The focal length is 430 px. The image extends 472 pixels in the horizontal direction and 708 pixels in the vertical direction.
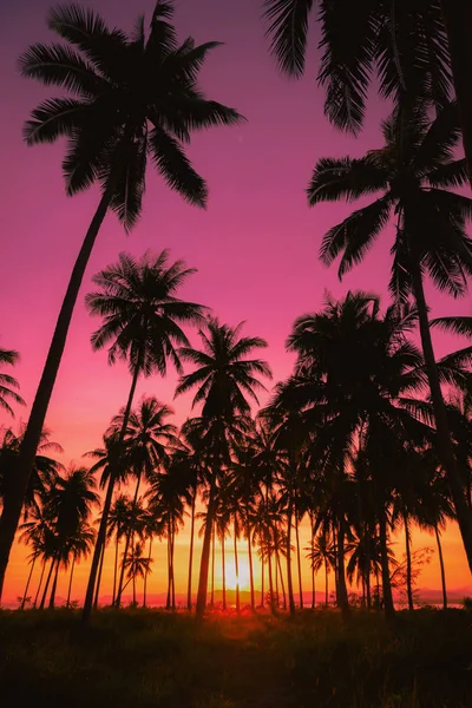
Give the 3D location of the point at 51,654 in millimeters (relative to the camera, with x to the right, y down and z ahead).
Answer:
(-4650, 7562, 10836)

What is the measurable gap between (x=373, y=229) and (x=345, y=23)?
8.35m

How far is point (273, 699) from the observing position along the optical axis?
9.34m

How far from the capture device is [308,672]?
1018 centimetres

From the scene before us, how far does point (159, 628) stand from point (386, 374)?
13420 mm

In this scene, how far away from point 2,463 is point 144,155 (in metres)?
27.5

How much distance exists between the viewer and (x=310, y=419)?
1727 centimetres

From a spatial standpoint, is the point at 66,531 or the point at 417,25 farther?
the point at 66,531

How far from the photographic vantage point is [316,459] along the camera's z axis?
677 inches

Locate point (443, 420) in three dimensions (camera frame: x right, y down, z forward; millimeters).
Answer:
(5681, 1829, 11805)

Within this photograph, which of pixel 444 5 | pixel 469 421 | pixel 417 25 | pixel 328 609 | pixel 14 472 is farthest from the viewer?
pixel 328 609

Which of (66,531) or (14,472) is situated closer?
(14,472)

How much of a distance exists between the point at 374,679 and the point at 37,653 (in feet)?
25.7

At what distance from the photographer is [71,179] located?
38.7ft

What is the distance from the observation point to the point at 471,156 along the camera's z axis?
3482 millimetres

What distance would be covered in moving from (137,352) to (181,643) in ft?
41.6

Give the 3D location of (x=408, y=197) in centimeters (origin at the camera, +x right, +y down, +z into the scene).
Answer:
(531, -480, 1321)

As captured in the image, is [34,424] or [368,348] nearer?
[34,424]

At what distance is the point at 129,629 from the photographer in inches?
677

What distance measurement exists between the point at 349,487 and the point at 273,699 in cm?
1821

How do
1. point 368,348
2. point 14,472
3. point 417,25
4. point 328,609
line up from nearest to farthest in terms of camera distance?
1. point 417,25
2. point 14,472
3. point 368,348
4. point 328,609

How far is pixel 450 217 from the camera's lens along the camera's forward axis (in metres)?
13.8

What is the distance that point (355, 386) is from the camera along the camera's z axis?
1778 centimetres
